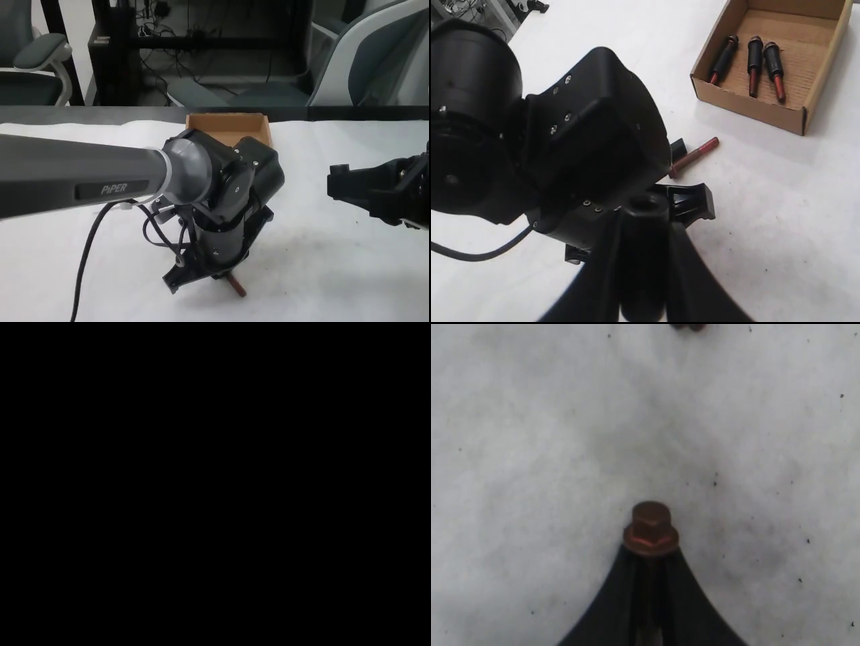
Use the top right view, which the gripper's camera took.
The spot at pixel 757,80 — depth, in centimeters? 38.6 centimeters
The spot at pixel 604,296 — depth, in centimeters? 7.9 centimeters
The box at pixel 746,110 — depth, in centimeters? 36.2 centimeters
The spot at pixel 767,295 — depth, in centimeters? 27.8 centimeters
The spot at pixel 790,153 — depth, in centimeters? 33.1 centimeters
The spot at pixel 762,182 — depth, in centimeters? 32.7 centimeters
